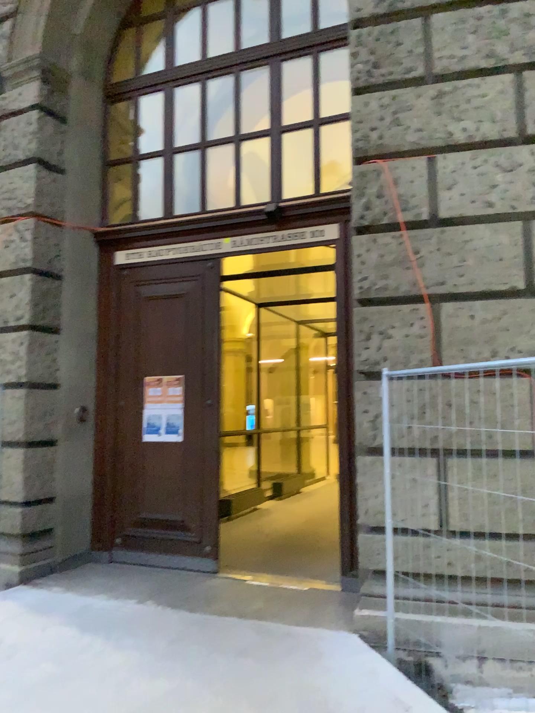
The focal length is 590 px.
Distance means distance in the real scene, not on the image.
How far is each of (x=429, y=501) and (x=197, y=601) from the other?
190 centimetres

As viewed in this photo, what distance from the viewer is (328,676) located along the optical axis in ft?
10.5

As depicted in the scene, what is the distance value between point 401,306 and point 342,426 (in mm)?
896

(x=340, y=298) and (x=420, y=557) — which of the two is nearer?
(x=420, y=557)

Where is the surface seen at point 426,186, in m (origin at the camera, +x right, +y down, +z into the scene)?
(1.08, -1.10, 4.01)

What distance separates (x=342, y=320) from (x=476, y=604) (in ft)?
6.39

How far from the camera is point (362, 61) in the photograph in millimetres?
4227

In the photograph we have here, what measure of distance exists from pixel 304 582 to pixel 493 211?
10.3 ft

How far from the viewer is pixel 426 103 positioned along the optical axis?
4074 millimetres

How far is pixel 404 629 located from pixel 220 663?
1.10 m

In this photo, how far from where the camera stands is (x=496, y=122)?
3.95 metres

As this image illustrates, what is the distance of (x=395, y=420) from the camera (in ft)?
12.3

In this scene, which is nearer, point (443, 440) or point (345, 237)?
point (443, 440)

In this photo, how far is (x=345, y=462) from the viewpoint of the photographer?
3.97 metres

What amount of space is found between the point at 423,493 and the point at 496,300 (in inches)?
51.9

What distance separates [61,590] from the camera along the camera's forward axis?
464 cm

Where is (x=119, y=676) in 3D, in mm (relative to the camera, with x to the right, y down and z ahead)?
(-794, 1778, 3211)

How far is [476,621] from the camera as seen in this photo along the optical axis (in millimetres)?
3289

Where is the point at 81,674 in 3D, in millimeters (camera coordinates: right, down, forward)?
(-1015, 1781, 3244)

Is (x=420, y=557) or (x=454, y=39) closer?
(x=420, y=557)

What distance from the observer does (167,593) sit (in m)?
4.57
